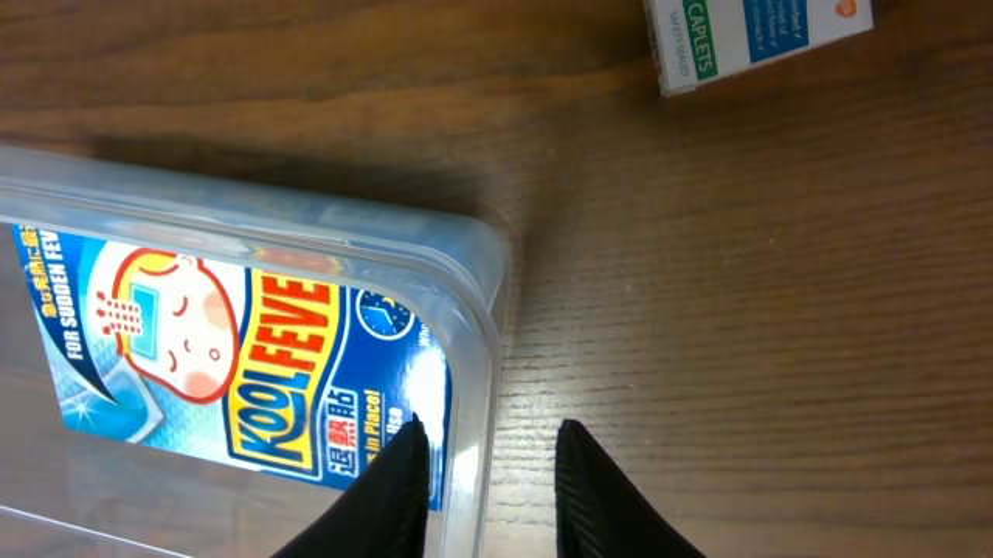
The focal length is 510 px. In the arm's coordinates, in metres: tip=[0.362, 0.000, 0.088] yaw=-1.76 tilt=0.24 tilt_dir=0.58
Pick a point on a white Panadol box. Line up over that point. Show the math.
White Panadol box: pixel (719, 37)
Going straight down, the gripper lands at: (537, 303)
Offset right in the image ≈ 0.048 m
Offset up in the image ≈ 0.085 m
Image right, in the arm's axes = (cos(yaw), sin(yaw)) = (cos(-1.76), sin(-1.76)) = (-0.188, -0.982)
Image up, in the arm's axes = (-sin(yaw), cos(yaw)) = (0.982, -0.188)
Move = offset right × image right + offset up × image up = 0.048 × (-0.188, -0.982) + 0.085 × (0.982, -0.188) = (0.074, -0.063) m
Target = tip + move = (0.362, 0.000) + (0.074, -0.063) = (0.436, -0.063) m
Distance to move = √(0.074² + (-0.063)²) = 0.097 m
Lined up before moving (within 0.02 m)? 0.097 ≥ 0.02, so no
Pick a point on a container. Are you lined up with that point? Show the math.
Container: pixel (104, 496)
Going straight down, the gripper lands at: (537, 303)
Offset right in the image ≈ -0.228 m
Offset up in the image ≈ -0.125 m
Image right, in the arm's axes = (cos(yaw), sin(yaw)) = (cos(-1.76), sin(-1.76)) = (-0.188, -0.982)
Image up, in the arm's axes = (-sin(yaw), cos(yaw)) = (0.982, -0.188)
Move = offset right × image right + offset up × image up = -0.228 × (-0.188, -0.982) + (-0.125) × (0.982, -0.188) = (-0.080, 0.247) m
Target = tip + move = (0.362, 0.000) + (-0.080, 0.247) = (0.282, 0.247) m
Distance to move = √((-0.080)² + 0.247²) = 0.260 m
Lined up (within 0.02 m)? 0.260 ≥ 0.02, so no
